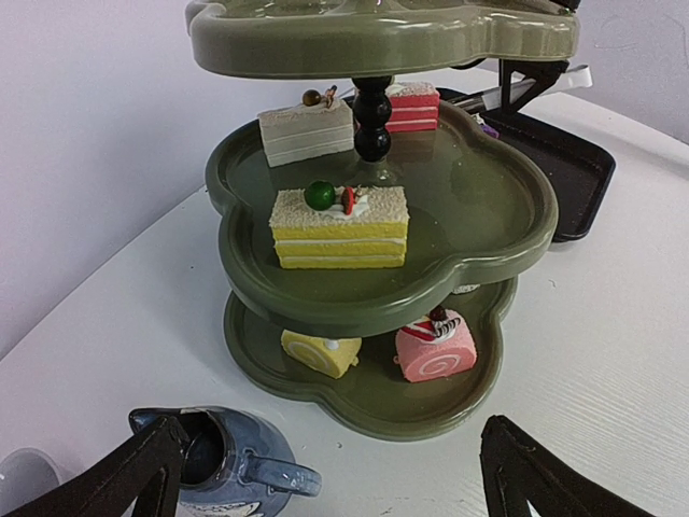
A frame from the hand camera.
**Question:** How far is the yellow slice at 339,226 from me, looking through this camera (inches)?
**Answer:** About 6.7 inches.

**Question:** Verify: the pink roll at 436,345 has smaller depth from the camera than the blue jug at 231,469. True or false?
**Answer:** False.

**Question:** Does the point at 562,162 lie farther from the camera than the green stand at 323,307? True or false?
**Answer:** True.

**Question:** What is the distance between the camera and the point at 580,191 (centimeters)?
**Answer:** About 40.6 centimeters.

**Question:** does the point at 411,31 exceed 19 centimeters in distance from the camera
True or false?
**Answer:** False.

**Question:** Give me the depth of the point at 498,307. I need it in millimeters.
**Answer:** About 301 millimeters.

